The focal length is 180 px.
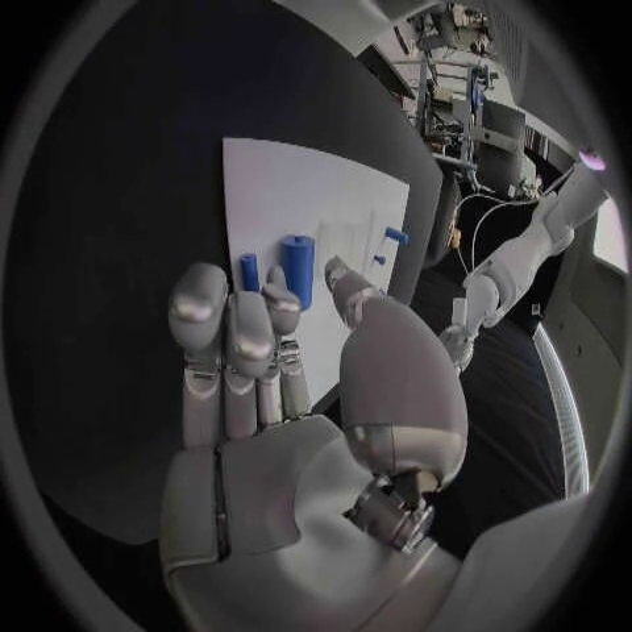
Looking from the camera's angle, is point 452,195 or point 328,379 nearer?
point 328,379

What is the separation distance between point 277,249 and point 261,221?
0.03 m

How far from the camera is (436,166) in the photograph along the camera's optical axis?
413 mm

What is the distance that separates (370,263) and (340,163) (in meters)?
0.16

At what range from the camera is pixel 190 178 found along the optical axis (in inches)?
3.75

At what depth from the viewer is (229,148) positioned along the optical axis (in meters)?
0.10

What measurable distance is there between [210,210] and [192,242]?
2.4 centimetres

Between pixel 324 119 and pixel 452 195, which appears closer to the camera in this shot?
pixel 324 119

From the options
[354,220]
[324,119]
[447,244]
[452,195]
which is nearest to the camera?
[324,119]

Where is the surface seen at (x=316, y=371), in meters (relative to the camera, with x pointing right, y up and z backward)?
(0.012, -0.085, -0.324)

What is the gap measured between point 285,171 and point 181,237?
100 mm

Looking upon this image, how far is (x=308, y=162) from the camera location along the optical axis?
152 mm

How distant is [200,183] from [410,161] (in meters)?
0.40

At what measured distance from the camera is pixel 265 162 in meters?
0.12

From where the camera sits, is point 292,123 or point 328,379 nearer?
point 292,123

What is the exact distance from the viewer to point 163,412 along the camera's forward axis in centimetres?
14.1

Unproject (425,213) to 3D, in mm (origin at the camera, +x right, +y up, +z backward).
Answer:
(379, 266, -473)

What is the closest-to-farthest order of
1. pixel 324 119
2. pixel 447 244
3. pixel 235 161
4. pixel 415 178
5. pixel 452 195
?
pixel 235 161 < pixel 324 119 < pixel 415 178 < pixel 452 195 < pixel 447 244

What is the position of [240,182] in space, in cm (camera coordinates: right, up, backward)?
(-5.6, 8.5, -11.9)

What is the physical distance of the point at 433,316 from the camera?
4.851ft

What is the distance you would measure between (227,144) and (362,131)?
18.1 centimetres

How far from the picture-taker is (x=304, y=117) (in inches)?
5.11

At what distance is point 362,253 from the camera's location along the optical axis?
0.903 feet
